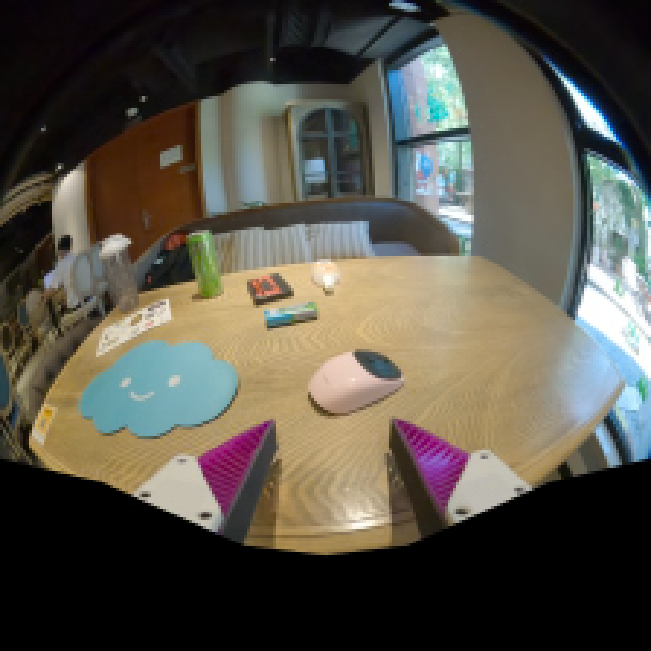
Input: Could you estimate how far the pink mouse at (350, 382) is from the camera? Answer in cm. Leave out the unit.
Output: 25.2
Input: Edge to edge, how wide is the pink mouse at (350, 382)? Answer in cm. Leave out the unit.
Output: 5.9
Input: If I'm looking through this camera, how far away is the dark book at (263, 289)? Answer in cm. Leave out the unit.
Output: 50.8
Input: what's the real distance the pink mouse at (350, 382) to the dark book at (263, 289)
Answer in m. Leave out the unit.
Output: 0.326
